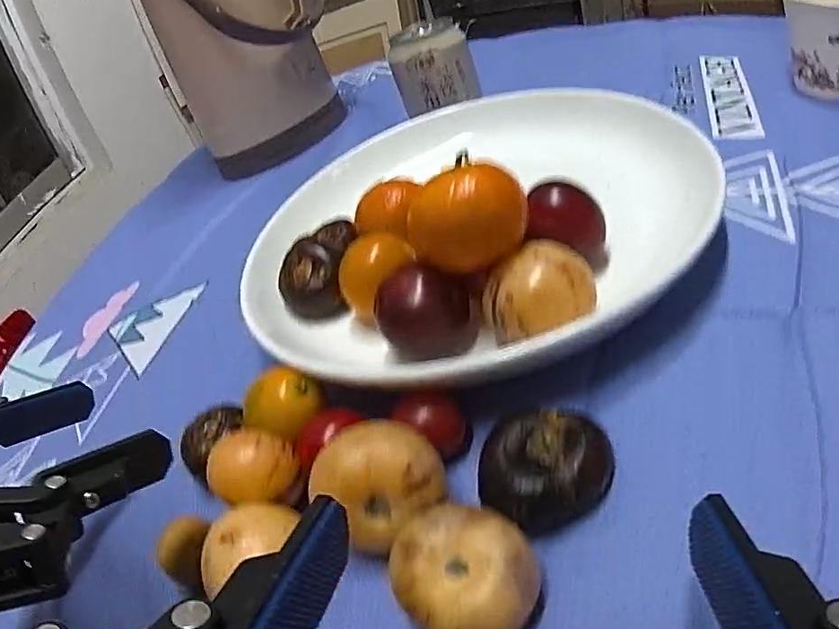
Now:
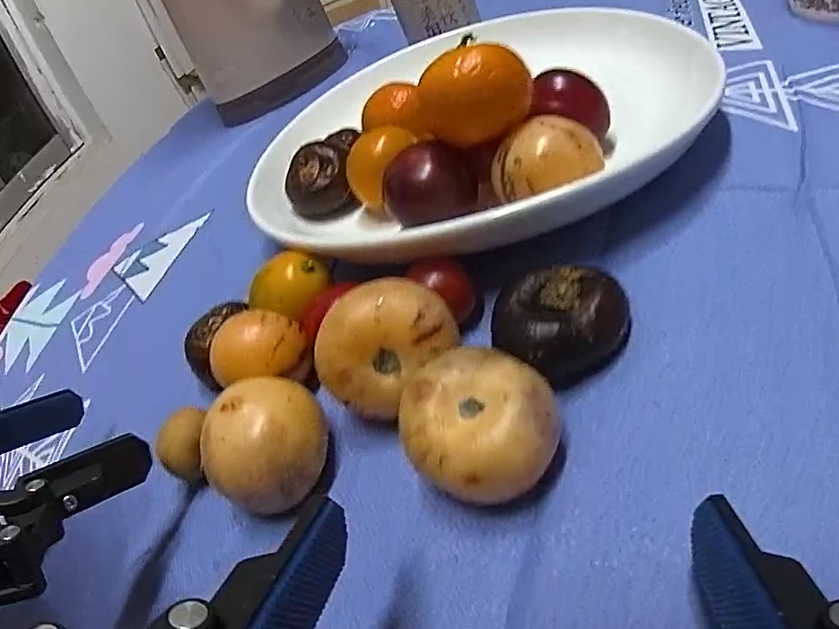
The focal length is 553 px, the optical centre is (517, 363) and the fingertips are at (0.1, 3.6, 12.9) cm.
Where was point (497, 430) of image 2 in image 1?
[480, 593]
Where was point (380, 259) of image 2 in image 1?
[371, 386]
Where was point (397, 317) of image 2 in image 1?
[388, 468]
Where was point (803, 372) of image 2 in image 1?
[778, 526]
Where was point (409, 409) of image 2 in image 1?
[399, 564]
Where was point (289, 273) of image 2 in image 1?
[282, 392]
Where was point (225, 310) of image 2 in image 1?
[221, 415]
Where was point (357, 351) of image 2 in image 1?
[349, 496]
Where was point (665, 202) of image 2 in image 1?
[656, 329]
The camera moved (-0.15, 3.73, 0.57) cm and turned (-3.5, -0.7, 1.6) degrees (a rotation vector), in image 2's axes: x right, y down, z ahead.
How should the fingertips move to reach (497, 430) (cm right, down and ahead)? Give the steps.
Match in image 1: (480, 593)
Lens distortion: too large to triangulate
Estimated depth ≈ 13.9 cm
Right of the camera = (x - centre x) · depth / focal length = (497 - 517) · 13.9 / 553 = -0.5 cm
Down from the camera = (y - centre y) · depth / focal length = (430 - 363) · 13.9 / 553 = 1.7 cm
Offset = (right, down, depth) - fingertips = (-0.5, 1.7, 13.9) - (0.1, 3.6, 12.9) = (-0.6, -1.9, 1.0) cm
Is that point where the fingertips would close? maybe
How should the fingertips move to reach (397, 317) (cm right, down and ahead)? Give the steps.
Match in image 1: (388, 468)
Lens distortion: small
With the camera's turn undone = (388, 468) rotated by (3.5, 0.7, -1.6) degrees = (399, 437)
Parallax in y = 437 - 317 = 120 px
Pixels from centre = 437 - 363 = 74 px
Depth = (focal length · move down - pixels from centre · move ahead) / parallax = (553 · 3.73 - 74 · 0.57) / 120 = (2062.69 - 42.18) / 120 = 2020.51 / 120 = 16.8 cm
Right of the camera = (x - centre x) · depth / focal length = (397 - 517) · 16.8 / 553 = -3.6 cm
Down from the camera = (y - centre y) · depth / focal length = (317 - 363) · 16.8 / 553 = -1.4 cm
Offset = (right, down, depth) - fingertips = (-3.6, -1.4, 16.8) - (0.1, 3.6, 12.9) = (-3.7, -5.0, 3.9) cm
Is that point where the fingertips would close? no
